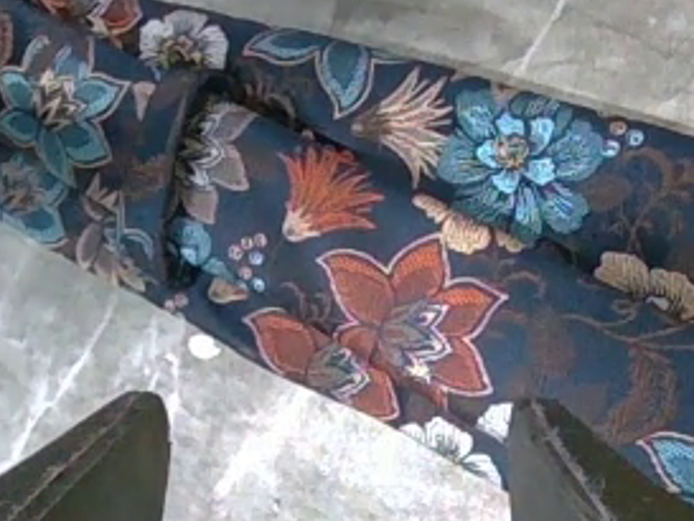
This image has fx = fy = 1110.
lens-to-surface at (204, 397) distance (centimetres)	24.3
the surface at (21, 125) depth from viewpoint (centimetres)	24.5
the surface at (186, 339) z distance from camera (centimetres)	24.5
the surface at (611, 151) distance from lens (centimetres)	18.2
the surface at (186, 339) to the surface at (611, 151) dist (centimetres)	10.7
the surface at (619, 255) camera depth (centimetres)	18.4
